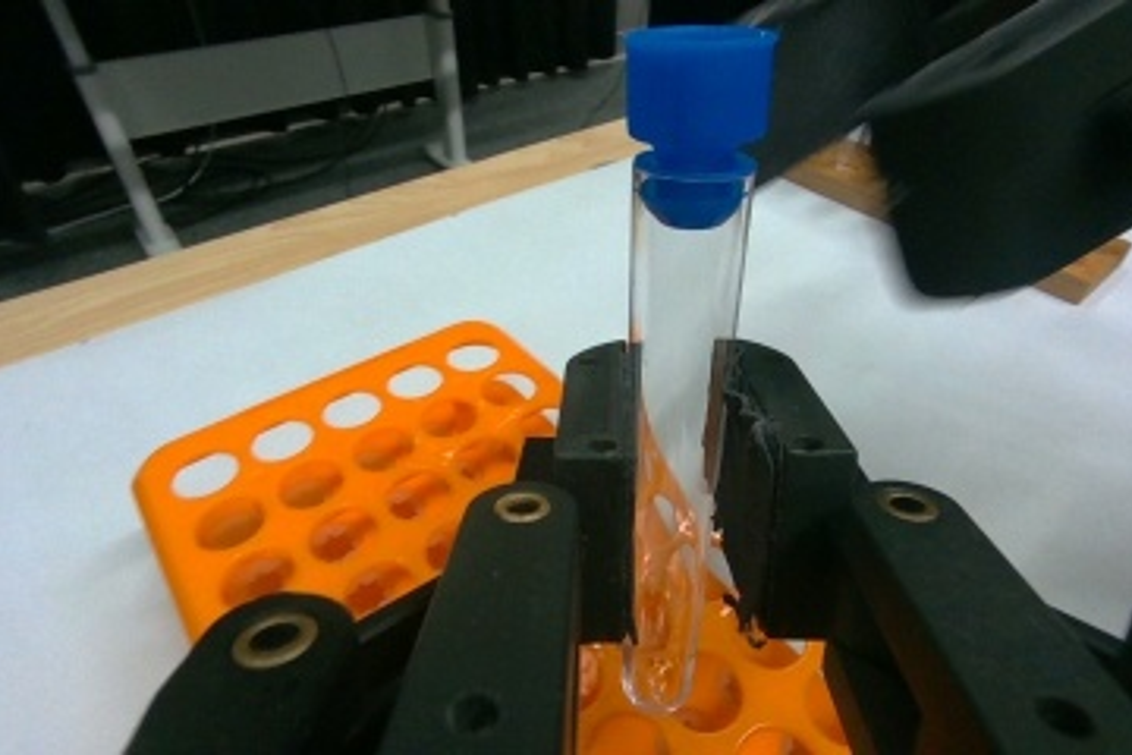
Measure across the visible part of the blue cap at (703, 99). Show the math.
Real size ≈ 1.3 cm
Opposite edges: (630, 99), (768, 99)
Size in pixels = 768 - 630 = 138 px
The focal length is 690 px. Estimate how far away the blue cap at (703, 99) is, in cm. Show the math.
Depth = focal length * real size / size in pixels = 690 * 1.3 / 138 = 6.5 cm
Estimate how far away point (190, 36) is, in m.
1.581
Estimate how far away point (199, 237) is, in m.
1.576
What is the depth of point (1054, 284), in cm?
37.0
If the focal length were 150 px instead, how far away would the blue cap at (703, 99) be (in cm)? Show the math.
Depth = focal length * real size / size in pixels = 150 * 1.3 / 138 = 1.4 cm
